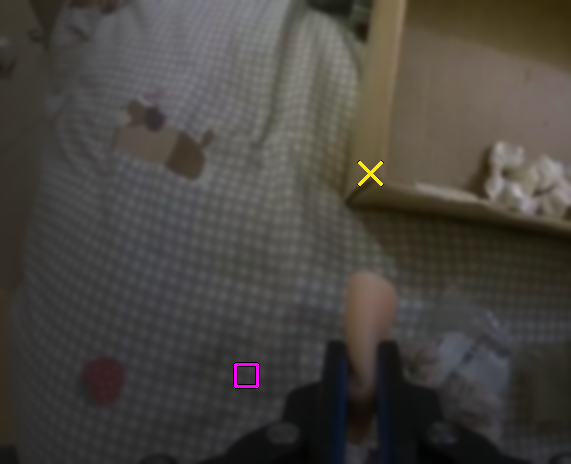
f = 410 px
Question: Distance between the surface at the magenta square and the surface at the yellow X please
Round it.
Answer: 11 cm

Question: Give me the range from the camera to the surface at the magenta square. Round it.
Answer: 19 cm

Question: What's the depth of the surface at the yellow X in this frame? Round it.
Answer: 15 cm

